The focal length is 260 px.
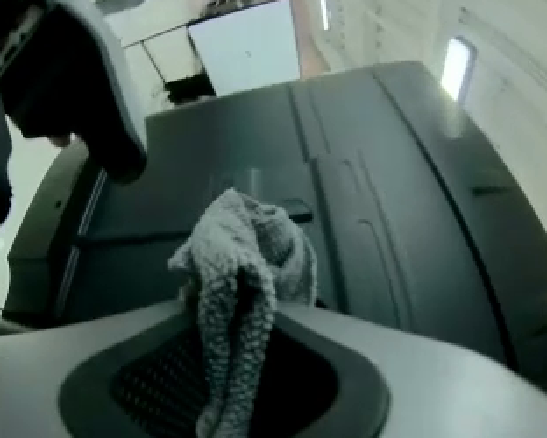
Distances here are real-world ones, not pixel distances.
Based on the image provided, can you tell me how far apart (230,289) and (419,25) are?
9.671 ft

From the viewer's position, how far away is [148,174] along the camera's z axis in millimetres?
361

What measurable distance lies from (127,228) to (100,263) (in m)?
0.056

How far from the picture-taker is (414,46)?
215.7cm

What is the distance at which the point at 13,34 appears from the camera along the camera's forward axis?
0.072 meters

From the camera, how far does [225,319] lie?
87 millimetres

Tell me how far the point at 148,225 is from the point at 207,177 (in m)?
0.099

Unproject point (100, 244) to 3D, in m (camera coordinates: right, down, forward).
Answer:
(-0.225, 0.042, 0.310)

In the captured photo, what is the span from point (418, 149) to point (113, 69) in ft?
1.061

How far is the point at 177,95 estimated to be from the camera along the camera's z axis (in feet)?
9.509

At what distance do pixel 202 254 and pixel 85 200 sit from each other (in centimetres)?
35.9

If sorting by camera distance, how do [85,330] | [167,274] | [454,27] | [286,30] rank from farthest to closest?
1. [286,30]
2. [454,27]
3. [167,274]
4. [85,330]

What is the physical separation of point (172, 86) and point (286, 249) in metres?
3.365

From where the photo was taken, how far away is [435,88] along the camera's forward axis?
0.367m

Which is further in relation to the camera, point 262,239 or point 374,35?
point 374,35

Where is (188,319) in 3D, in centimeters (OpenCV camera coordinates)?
(-2.8, 3.6, 8.9)

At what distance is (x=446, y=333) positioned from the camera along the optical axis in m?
0.203

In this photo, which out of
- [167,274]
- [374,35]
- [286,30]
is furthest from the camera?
[374,35]

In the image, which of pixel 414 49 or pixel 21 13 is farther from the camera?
pixel 414 49

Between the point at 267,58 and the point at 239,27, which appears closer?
the point at 239,27

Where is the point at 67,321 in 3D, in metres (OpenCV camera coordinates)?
(-0.236, 0.135, 0.259)

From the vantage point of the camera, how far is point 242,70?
7.414 ft

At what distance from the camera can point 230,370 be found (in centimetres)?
8.8
